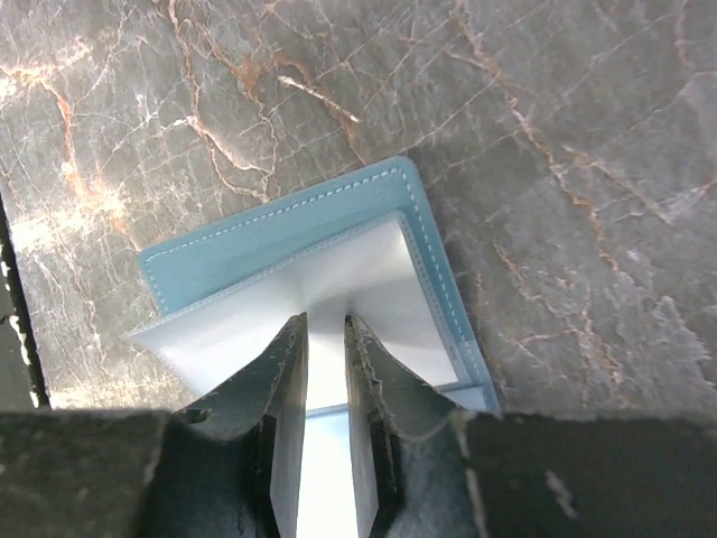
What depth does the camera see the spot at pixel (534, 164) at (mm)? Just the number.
147

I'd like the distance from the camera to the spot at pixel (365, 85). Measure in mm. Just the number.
159

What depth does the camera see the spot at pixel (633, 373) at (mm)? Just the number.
145

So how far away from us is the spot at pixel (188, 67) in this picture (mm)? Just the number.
177

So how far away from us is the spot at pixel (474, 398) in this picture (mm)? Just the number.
157

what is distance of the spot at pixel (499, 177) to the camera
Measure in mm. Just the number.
150

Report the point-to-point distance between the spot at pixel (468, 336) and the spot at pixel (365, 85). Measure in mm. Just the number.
88

